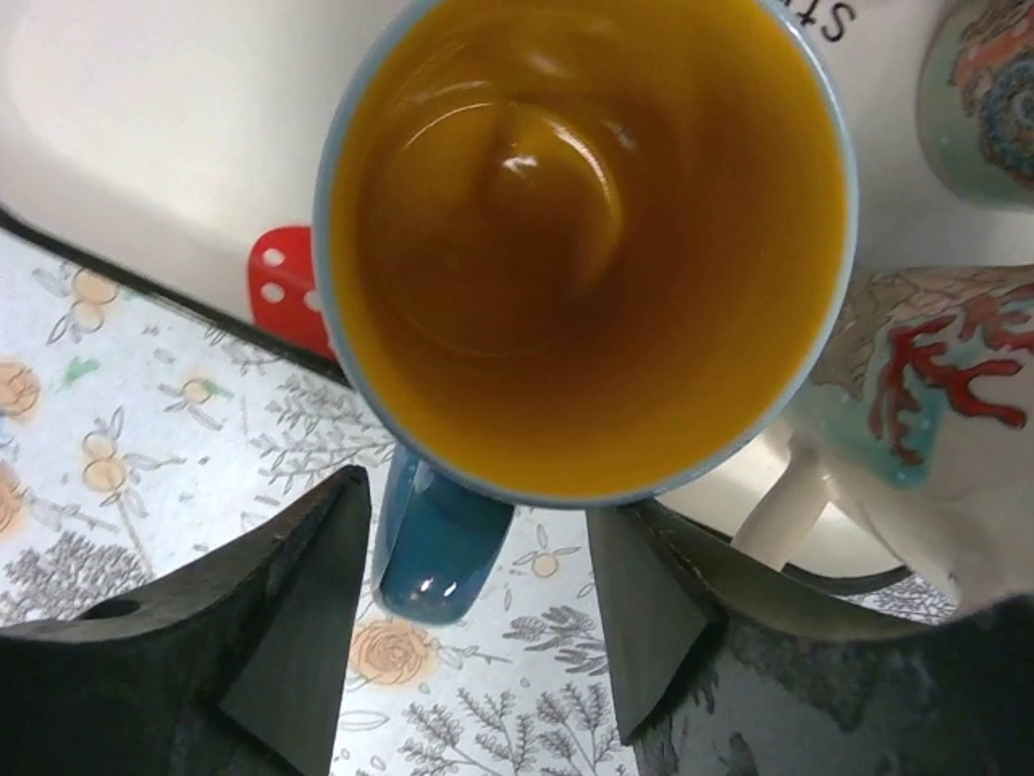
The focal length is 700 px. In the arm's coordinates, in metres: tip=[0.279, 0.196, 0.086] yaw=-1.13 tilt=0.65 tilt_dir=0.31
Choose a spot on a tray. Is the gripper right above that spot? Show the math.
Tray: at (118, 120)
Going straight down, the gripper lands at: (476, 481)
Gap right in the picture ≈ -0.094 m
Gap up in the picture ≈ 0.084 m
Picture right, in the arm's axes = (cos(yaw), sin(yaw)) = (cos(-1.13), sin(-1.13)) = (0.427, -0.904)
Picture up, in the arm's axes = (-sin(yaw), cos(yaw)) = (0.904, 0.427)
Move = gap right * picture right + gap up * picture up = -0.094 * (0.427, -0.904) + 0.084 * (0.904, 0.427) = (0.036, 0.121) m
New position = tip + move = (0.279, 0.196) + (0.036, 0.121) = (0.315, 0.317) m
Distance to move = sqrt(0.036^2 + 0.121^2) = 0.126 m
Lined up (within 0.02 m)? 0.126 >= 0.02, so no
